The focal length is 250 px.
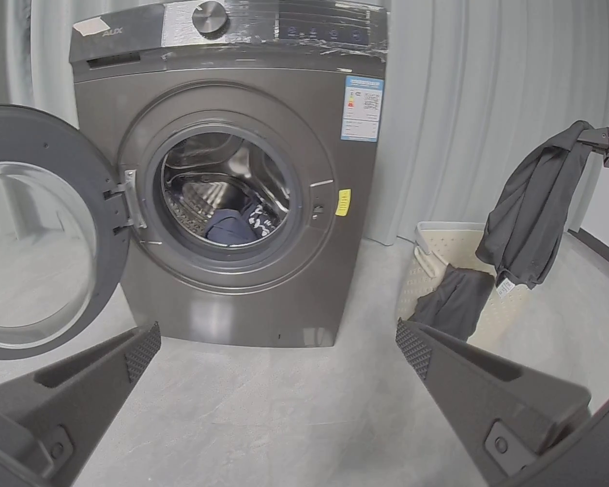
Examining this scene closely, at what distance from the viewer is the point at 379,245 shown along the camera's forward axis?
50.19 inches

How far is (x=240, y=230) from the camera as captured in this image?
625 mm

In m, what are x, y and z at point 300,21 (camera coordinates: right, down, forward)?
(0.003, -0.341, 0.295)

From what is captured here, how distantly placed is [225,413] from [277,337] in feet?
0.79

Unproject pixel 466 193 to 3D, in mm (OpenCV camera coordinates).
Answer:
(828, -223, 1146)

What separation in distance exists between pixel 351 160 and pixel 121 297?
89.0cm

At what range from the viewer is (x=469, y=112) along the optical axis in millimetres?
966

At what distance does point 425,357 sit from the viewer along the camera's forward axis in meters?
0.09

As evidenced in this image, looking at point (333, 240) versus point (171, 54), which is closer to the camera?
point (171, 54)

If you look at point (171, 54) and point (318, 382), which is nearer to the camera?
point (171, 54)

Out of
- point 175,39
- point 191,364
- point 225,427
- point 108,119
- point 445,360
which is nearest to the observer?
point 445,360

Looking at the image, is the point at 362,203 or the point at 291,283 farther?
the point at 291,283

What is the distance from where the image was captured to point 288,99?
0.37 m

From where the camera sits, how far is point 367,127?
0.41 meters

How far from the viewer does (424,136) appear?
1.02 meters

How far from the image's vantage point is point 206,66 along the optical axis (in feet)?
1.05

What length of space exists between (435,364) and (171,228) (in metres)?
0.56

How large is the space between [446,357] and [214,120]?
17.31 inches

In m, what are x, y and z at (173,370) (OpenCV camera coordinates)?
(-0.352, 0.368, 0.617)

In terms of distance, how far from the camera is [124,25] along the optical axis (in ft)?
0.83

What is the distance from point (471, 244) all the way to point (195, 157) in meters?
0.94

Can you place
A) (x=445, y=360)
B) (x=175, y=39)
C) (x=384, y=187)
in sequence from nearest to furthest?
(x=445, y=360)
(x=175, y=39)
(x=384, y=187)

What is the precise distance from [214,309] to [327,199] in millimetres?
399
